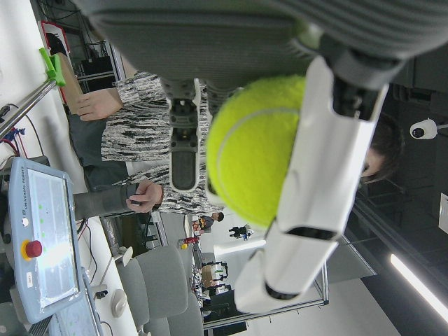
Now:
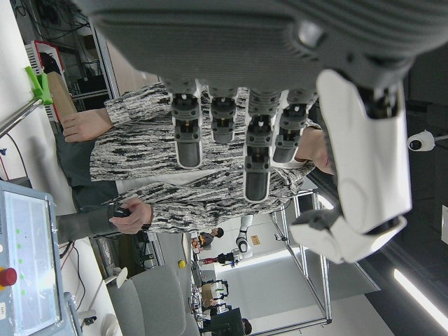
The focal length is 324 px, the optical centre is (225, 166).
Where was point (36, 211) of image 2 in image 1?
[56, 188]
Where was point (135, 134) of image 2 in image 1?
[144, 117]
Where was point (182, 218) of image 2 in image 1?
[190, 200]
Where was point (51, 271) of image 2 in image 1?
[69, 246]
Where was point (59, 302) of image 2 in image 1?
[77, 274]
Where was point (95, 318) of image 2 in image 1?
[106, 292]
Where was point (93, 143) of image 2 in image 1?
[105, 123]
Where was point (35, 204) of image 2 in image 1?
[54, 181]
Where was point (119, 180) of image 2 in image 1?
[129, 162]
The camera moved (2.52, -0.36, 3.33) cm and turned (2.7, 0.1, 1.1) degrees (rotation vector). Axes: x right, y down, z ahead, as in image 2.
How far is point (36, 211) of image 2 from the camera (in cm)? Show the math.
Match in image 1: (56, 188)
Lens distortion: small
Without the rotation = (56, 188) rotated by (-2.7, -0.1, -1.1) degrees = (55, 207)
Shift in x = 55 - 36 = 19 px
Pixels from centre = 55 - 225 = -170 px
Depth = (focal length * move right - pixels from centre * move ahead) / shift = (324 * 2.52 - (-170) * 3.33) / 19 = (816.48 - (-566.1)) / 19 = 1382.58 / 19 = 72.8 cm
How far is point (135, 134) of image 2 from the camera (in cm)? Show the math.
Match in image 1: (144, 117)
Lens distortion: small
Without the rotation = (144, 117) rotated by (-2.7, -0.1, -1.1) degrees = (143, 134)
Shift in x = 143 - 135 = 8 px, too small to triangulate
Estimated depth ~ 111.3 cm
